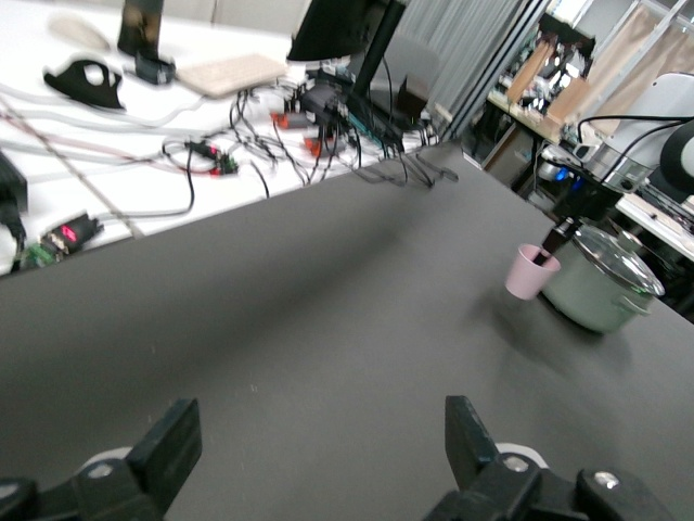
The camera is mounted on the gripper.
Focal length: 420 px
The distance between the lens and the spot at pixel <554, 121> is 250.9cm.
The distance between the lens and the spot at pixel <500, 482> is 9.8cm.
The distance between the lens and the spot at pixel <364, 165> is 100.2cm.
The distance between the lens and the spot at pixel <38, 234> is 47.5cm.
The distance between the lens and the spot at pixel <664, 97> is 62.5cm.
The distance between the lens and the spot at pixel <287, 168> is 84.1cm.
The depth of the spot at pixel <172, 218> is 59.2cm.
